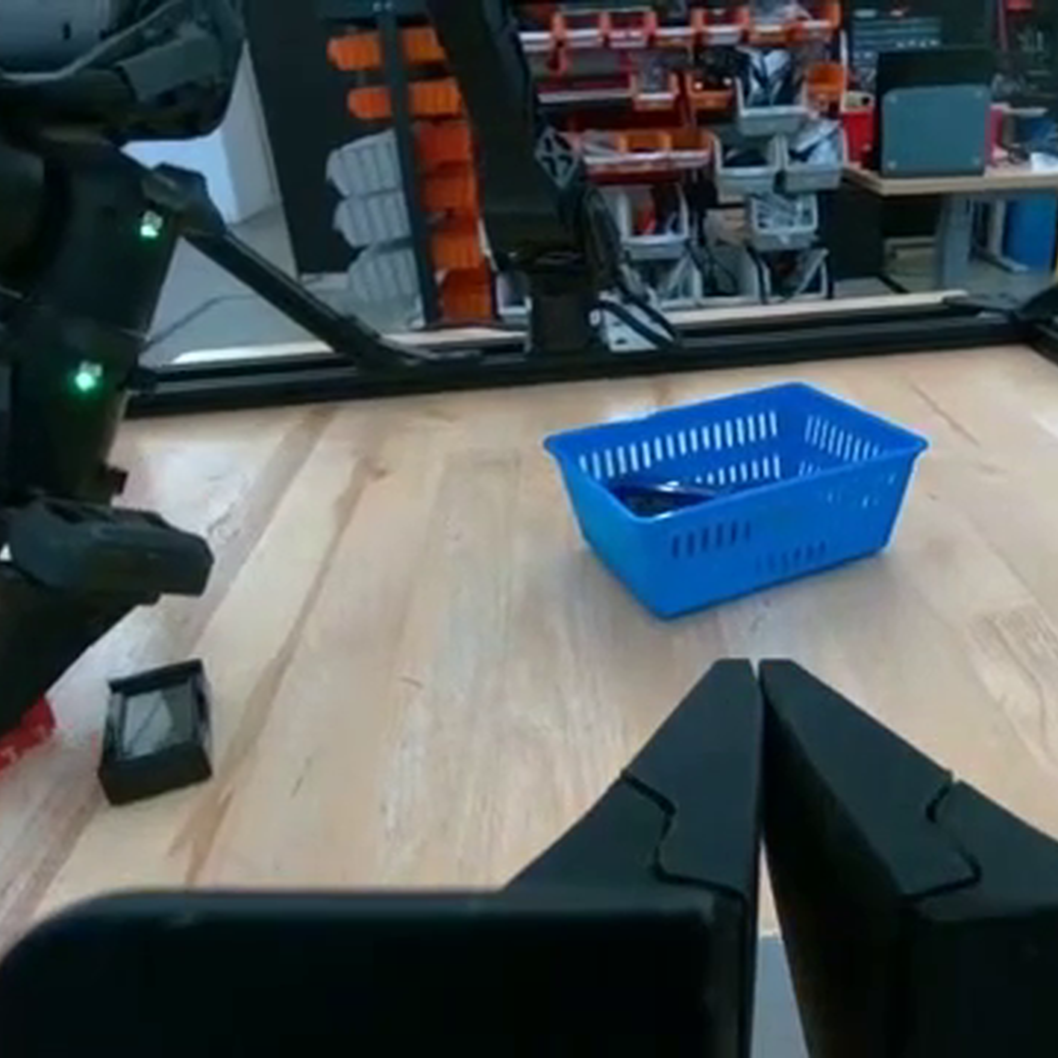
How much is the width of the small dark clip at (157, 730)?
4.0 centimetres

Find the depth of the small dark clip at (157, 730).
34.5 centimetres

